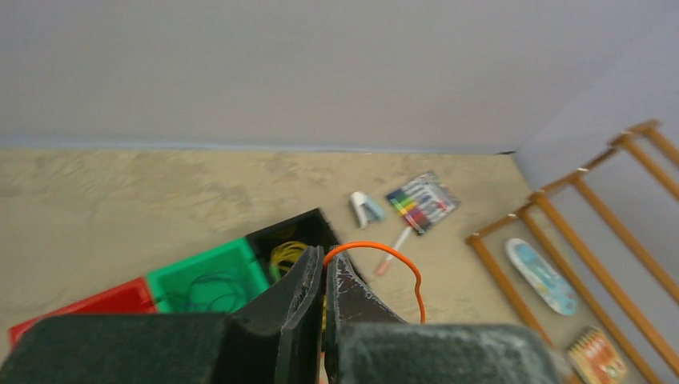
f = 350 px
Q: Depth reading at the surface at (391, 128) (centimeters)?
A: 69.5 cm
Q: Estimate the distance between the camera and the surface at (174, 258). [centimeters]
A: 48.8 cm
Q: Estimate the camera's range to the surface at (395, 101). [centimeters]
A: 63.0 cm
